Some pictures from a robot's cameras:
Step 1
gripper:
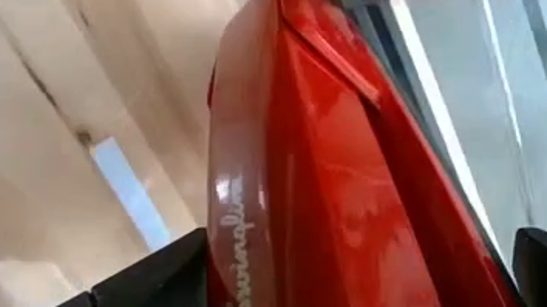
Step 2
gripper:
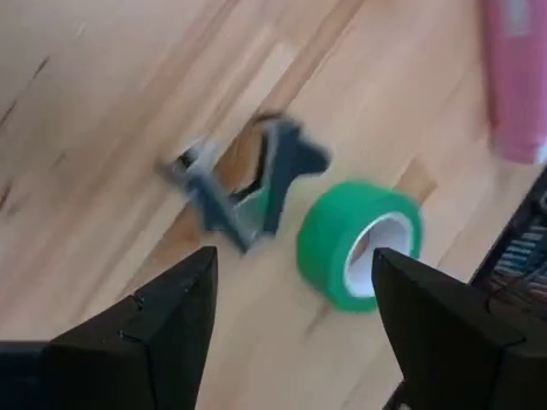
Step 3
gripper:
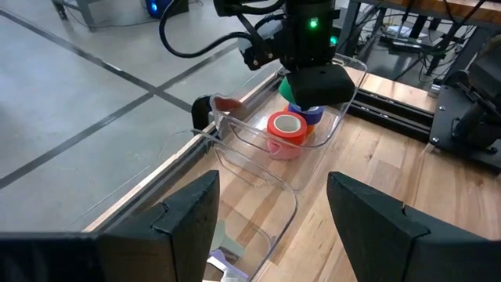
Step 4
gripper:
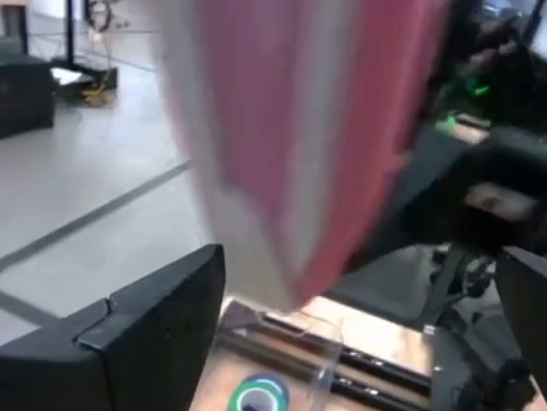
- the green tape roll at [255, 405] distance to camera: 478 mm
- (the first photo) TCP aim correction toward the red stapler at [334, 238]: 8 mm left, 21 mm up
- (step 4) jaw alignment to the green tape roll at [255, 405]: 88 mm left, 325 mm down
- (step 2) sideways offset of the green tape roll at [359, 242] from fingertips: 36 mm right
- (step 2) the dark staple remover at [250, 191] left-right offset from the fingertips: 14 mm left
